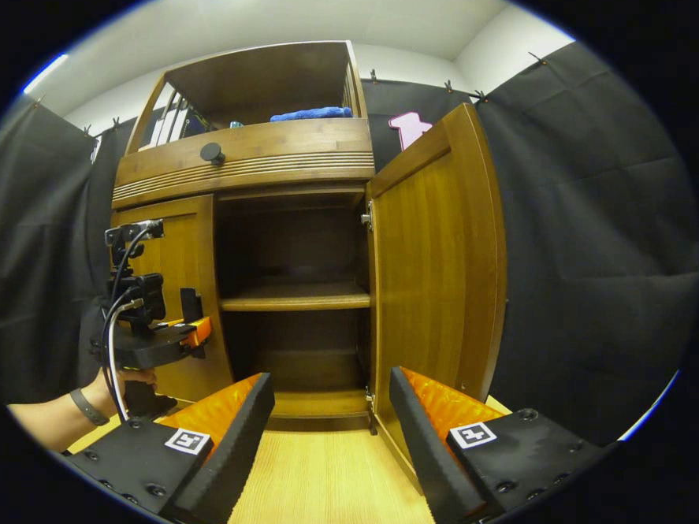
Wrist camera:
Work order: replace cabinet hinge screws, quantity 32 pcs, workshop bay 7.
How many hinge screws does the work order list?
32 pcs
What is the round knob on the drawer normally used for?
It is used to pull the drawer open and push it shut.
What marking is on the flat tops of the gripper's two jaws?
Each jaw has a square black-and-white marker on it.
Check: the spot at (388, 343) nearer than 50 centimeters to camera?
Yes
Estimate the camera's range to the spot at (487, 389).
About 14.1 centimeters
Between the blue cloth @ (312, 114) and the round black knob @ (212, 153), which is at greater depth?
The blue cloth
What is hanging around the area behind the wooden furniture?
Black curtains or sheets of fabric are hung around the area, with pale walls above them.
